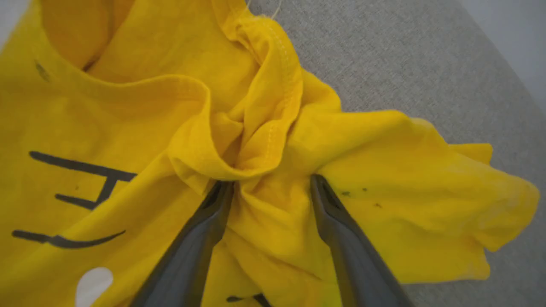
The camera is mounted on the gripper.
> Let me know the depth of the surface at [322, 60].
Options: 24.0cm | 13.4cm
13.4cm
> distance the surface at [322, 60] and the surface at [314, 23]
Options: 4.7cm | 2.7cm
2.7cm
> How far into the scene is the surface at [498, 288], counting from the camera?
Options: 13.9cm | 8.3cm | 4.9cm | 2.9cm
13.9cm
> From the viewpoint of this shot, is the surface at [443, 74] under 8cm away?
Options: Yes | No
No
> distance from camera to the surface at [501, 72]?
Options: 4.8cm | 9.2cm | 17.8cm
17.8cm
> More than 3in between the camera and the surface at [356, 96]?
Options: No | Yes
Yes
